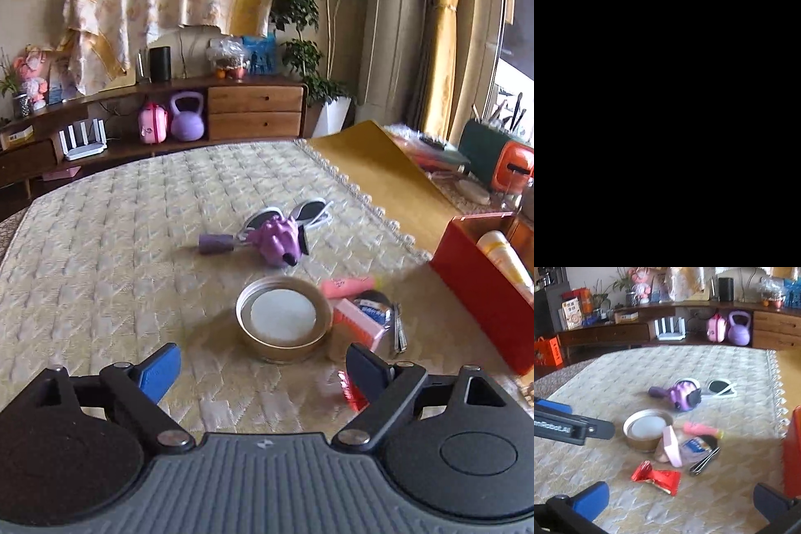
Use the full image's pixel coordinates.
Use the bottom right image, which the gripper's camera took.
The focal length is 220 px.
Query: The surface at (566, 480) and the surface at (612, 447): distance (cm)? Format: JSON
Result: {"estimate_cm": 9}
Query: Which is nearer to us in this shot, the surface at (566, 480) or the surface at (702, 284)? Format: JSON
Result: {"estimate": "surface at (566, 480)"}
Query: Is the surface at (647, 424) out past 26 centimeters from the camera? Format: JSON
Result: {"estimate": true}
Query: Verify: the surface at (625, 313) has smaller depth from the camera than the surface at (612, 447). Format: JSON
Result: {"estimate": false}
